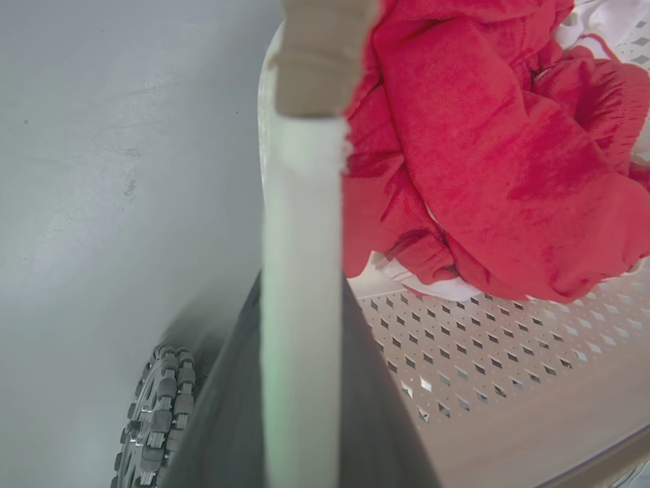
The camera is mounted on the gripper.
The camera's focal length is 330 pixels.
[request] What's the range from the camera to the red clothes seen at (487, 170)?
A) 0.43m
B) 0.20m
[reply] B)
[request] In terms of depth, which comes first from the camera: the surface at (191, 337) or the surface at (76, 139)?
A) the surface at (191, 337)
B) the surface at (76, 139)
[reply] B)
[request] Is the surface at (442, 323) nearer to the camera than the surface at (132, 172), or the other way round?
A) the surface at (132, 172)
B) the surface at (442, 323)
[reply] A)
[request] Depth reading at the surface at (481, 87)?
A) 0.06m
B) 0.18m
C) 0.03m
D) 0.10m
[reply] B)
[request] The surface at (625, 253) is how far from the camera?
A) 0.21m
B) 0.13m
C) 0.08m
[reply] A)
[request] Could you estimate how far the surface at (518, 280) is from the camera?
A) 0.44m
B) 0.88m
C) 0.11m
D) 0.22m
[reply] D)
